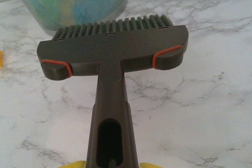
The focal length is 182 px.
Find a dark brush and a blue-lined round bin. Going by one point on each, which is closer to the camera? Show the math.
Dark brush: pixel (112, 51), depth ≈ 15.3 cm
Blue-lined round bin: pixel (71, 5), depth ≈ 31.8 cm
Depths: 15.3 < 31.8
Answer: dark brush
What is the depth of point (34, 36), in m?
0.406
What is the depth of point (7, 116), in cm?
30.2
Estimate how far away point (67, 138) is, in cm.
25.5
